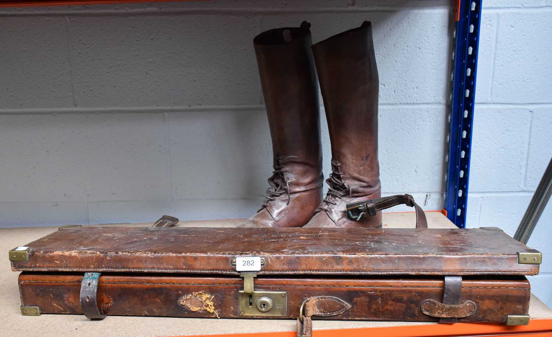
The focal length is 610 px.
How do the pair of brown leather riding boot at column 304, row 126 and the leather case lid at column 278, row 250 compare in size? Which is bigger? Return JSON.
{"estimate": "leather case lid"}
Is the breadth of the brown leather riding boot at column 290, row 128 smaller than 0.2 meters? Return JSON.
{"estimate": true}
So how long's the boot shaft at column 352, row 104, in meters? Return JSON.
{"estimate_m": 0.322}
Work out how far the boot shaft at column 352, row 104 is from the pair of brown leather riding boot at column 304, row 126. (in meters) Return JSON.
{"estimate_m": 0.119}
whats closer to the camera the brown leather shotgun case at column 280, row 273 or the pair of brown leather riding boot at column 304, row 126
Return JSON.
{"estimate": "brown leather shotgun case"}
